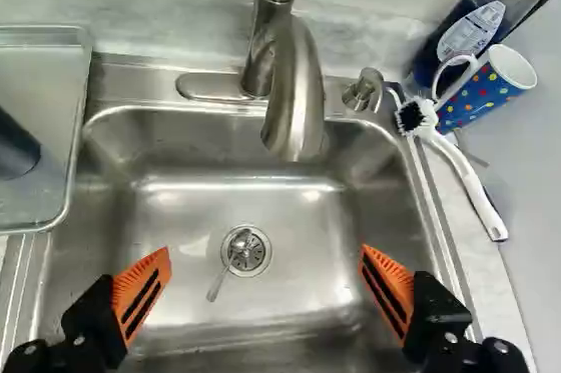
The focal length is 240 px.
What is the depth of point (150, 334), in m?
0.443
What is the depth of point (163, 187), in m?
0.529
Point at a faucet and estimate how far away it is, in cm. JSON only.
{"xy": [281, 71], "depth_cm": 18.0}
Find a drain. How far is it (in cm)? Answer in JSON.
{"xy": [249, 262], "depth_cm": 53.3}
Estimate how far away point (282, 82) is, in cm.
17.8
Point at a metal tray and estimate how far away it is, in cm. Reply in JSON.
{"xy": [29, 67], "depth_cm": 35.5}
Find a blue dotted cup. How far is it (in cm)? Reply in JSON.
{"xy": [501, 76], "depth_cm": 33.7}
